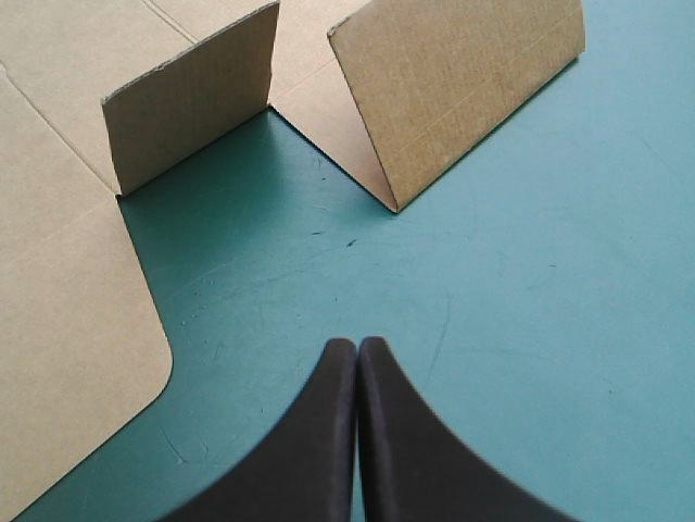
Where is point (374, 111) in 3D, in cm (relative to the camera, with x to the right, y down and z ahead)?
(1.3, -6.0, 25.8)

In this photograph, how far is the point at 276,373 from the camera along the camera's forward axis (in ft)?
0.793

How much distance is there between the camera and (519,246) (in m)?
0.280

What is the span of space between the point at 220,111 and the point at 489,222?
153 mm

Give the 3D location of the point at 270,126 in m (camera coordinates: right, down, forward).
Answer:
(-0.044, -0.063, 0.310)

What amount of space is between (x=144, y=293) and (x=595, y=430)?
0.700 feet

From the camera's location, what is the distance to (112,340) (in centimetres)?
24.4

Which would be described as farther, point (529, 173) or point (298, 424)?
point (529, 173)

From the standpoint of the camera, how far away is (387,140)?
268mm

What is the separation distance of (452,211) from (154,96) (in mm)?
157

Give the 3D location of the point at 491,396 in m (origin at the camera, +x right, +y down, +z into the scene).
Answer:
(0.065, 0.072, 0.242)

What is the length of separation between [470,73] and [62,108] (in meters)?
0.229

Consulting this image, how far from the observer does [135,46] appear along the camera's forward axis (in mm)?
334

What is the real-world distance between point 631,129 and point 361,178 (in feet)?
0.549

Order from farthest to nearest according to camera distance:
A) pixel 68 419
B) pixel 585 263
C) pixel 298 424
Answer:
1. pixel 585 263
2. pixel 68 419
3. pixel 298 424

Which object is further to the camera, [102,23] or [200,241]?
[102,23]

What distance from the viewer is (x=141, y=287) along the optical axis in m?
0.257

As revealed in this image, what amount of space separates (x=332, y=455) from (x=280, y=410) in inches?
6.62

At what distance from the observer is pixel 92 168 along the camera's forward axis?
0.289 metres

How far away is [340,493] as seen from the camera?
0.065 metres

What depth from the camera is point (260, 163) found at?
29.7 cm

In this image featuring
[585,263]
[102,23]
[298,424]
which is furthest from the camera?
[102,23]

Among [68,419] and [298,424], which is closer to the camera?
[298,424]
